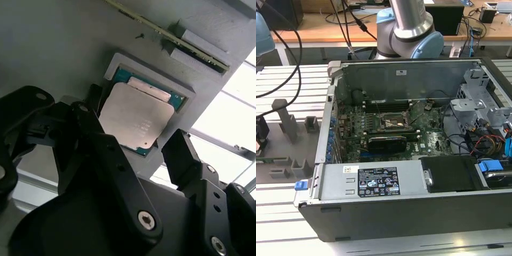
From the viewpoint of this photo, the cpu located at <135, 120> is 14.3 centimetres away.
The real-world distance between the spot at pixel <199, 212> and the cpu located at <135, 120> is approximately 7.6 centimetres.
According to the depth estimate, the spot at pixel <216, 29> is 12.6 centimetres from the camera.
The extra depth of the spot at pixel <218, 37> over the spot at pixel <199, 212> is 4.7 centimetres.
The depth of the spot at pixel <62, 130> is 10.5 centimetres.
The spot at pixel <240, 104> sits 16.0 centimetres from the camera.
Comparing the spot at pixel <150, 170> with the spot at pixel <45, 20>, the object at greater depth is the spot at pixel <150, 170>.
